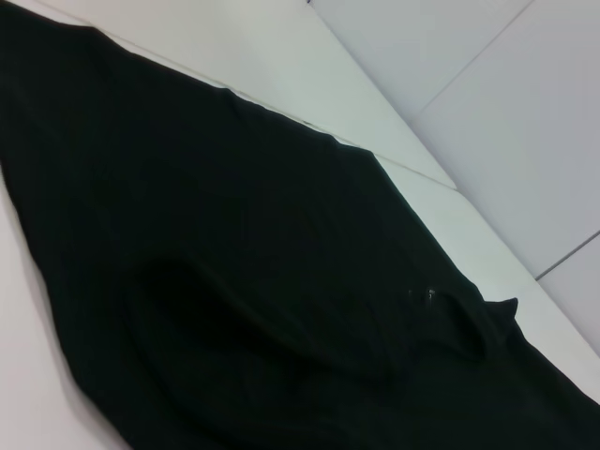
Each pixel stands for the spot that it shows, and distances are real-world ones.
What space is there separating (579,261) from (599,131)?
20.8 cm

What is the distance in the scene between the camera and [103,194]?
29.4cm

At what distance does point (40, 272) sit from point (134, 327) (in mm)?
45

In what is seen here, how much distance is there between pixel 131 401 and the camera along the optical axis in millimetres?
224

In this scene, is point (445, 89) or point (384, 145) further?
point (445, 89)

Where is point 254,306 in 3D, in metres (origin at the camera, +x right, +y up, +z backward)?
(-0.022, -0.042, -0.311)

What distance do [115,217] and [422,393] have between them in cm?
23.3

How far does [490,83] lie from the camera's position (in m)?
1.03

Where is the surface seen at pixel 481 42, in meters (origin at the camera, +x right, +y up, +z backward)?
(0.339, 0.338, -1.045)

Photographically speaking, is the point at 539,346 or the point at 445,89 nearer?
the point at 539,346

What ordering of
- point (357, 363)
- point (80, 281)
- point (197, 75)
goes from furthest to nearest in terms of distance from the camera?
point (197, 75) → point (357, 363) → point (80, 281)

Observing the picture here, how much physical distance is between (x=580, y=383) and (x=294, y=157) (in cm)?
46.2

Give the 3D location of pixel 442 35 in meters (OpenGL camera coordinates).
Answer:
(0.280, 0.368, -1.091)

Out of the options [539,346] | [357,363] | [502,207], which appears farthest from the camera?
[502,207]

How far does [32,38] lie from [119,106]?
2.52 inches

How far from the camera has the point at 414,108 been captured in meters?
1.11

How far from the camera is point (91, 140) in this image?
1.049 feet

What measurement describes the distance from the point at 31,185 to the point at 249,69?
0.41 m

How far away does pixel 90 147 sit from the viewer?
314 mm

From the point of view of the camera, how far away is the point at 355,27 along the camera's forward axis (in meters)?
1.20

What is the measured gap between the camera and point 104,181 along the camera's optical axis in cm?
30.2

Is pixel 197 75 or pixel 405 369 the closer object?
pixel 405 369

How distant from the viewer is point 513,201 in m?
0.98
